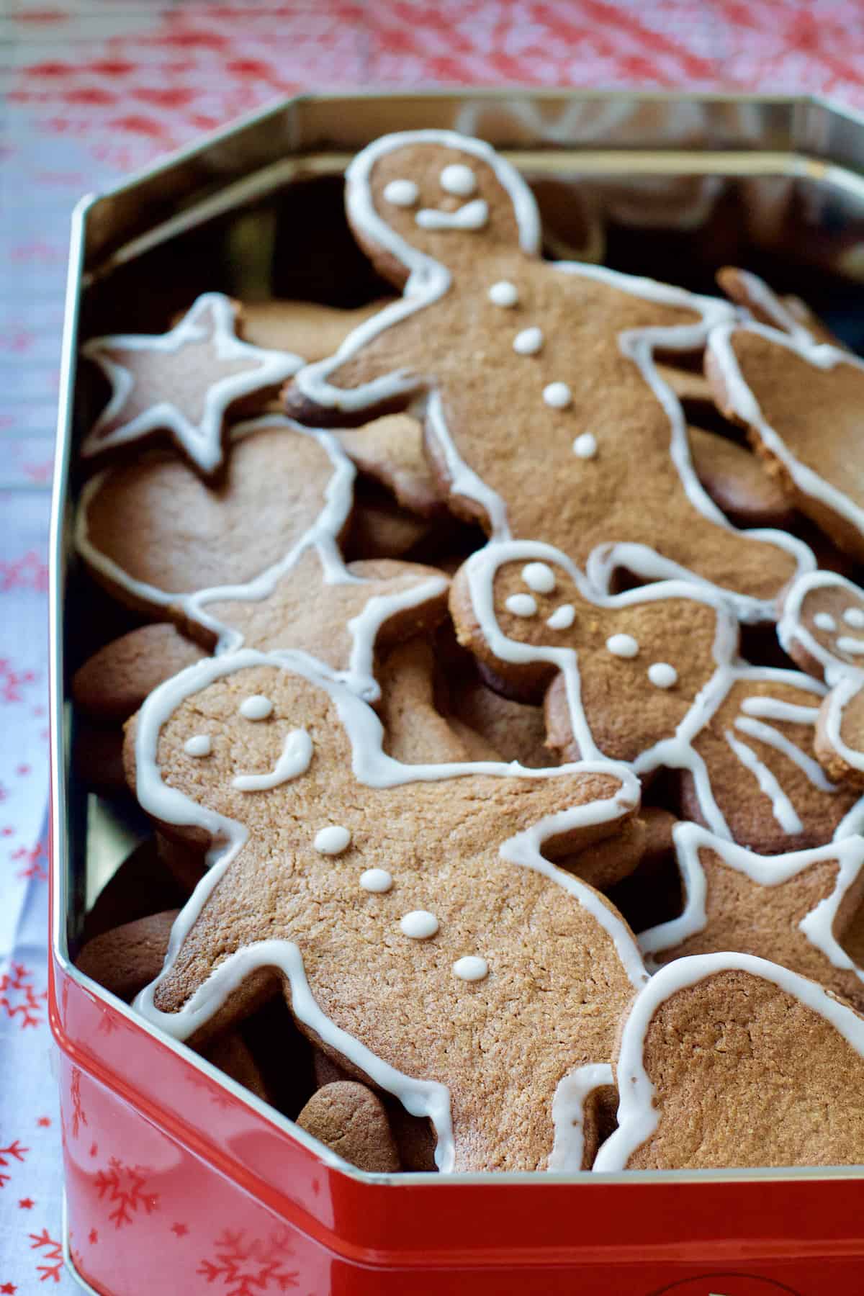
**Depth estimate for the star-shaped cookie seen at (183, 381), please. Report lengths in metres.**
About 0.460 m

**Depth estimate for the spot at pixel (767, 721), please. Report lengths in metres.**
About 0.407 m

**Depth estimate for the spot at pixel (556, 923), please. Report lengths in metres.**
About 0.368 m

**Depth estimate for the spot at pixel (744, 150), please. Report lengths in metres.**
About 0.516 m

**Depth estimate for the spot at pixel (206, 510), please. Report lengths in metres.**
About 0.446 m

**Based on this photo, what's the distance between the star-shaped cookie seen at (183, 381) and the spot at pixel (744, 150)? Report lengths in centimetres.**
About 14.9 cm

